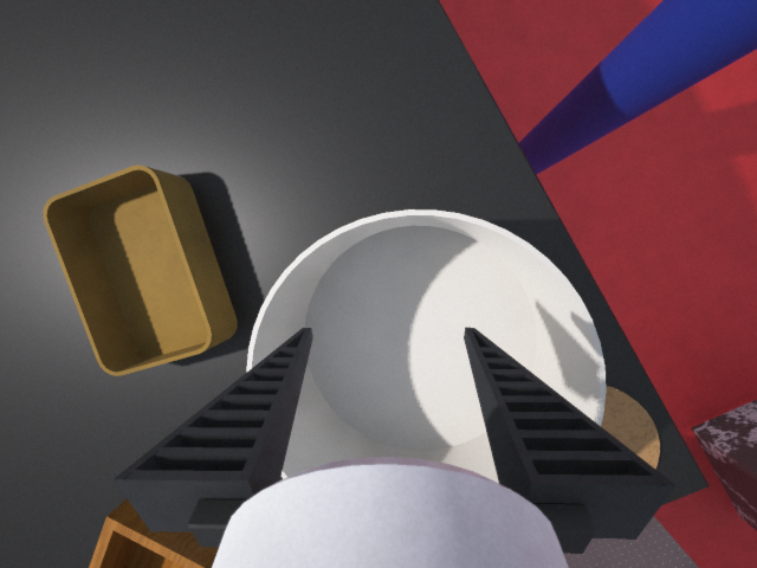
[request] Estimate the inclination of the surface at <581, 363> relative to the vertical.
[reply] about 0°
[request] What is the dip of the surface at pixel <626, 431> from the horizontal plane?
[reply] about 0°
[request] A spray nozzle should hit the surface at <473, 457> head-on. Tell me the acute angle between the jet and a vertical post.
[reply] about 90°
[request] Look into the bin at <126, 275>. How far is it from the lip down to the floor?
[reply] about 1.3 inches
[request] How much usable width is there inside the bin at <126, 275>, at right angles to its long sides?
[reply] about 3.6 inches
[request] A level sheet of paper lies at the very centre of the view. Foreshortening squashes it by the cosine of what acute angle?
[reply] about 9°
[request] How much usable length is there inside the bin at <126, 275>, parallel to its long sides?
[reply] about 5.3 inches
